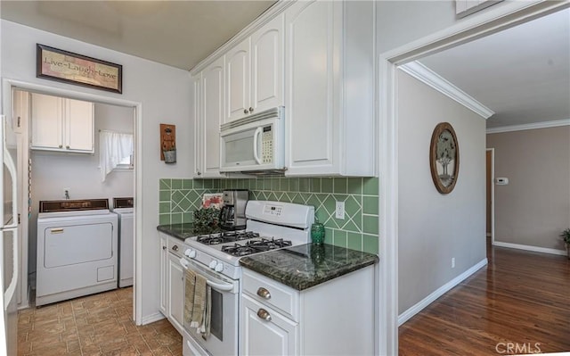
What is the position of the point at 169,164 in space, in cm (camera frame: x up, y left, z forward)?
(13, 113, 282)

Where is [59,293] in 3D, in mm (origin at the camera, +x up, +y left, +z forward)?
(-1249, 2435, 3117)

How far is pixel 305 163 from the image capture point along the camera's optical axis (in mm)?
1679

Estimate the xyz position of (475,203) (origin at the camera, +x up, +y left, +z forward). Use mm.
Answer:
(-361, -2660, 4043)

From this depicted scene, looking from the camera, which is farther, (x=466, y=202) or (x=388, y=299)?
(x=466, y=202)

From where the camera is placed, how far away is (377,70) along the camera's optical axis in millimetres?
1691

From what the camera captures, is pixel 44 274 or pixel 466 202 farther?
pixel 466 202

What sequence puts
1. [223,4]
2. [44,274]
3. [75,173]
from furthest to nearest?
[75,173]
[44,274]
[223,4]

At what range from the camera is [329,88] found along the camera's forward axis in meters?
1.55

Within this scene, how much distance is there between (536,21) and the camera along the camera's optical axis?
203 centimetres

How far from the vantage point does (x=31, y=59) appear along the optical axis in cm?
214

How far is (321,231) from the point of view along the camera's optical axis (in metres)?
1.96

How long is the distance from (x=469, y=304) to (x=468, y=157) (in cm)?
189

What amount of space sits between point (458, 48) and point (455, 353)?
7.95ft

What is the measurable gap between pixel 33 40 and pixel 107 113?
6.33 feet

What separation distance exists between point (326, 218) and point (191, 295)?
3.42 ft

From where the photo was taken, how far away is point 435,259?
3.12m

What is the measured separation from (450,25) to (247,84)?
4.27ft

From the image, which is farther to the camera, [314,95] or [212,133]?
[212,133]

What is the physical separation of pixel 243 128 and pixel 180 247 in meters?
1.08

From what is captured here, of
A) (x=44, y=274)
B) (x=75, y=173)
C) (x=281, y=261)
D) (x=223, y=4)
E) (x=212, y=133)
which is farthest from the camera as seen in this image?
(x=75, y=173)

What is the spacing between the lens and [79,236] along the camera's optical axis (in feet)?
10.6

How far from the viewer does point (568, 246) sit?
480 cm
